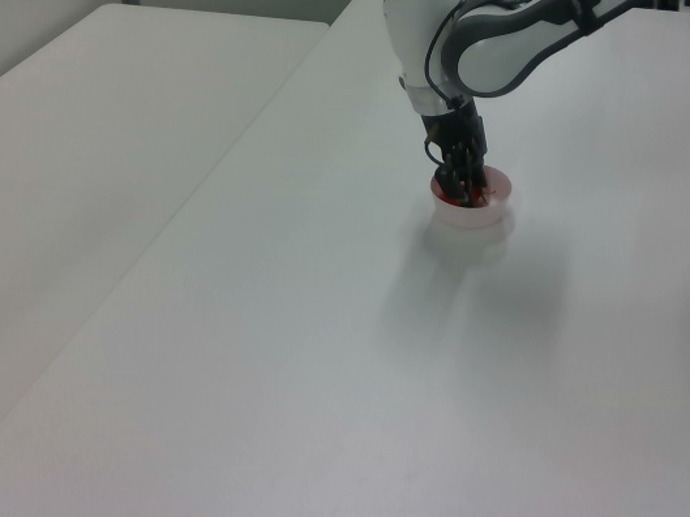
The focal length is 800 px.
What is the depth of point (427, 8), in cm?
96.1
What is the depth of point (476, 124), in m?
1.079
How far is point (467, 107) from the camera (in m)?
1.059
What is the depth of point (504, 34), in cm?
87.2
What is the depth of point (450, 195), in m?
1.115
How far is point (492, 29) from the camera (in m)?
0.876
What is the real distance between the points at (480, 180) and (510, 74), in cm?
31.1
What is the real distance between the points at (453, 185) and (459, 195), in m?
0.023
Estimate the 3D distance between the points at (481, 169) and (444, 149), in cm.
11.0
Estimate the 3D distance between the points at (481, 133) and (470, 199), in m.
0.103
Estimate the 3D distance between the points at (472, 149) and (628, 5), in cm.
33.3
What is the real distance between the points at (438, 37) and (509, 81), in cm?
12.4
